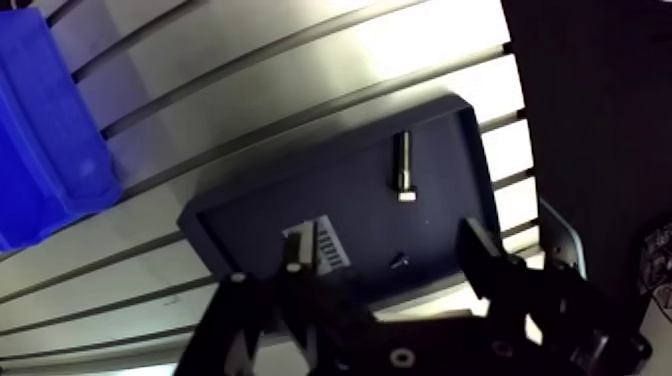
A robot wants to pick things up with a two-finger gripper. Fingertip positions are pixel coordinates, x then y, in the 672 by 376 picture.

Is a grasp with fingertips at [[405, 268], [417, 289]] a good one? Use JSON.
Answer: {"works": true}

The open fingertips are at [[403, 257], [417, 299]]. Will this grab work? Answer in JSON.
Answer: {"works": true}

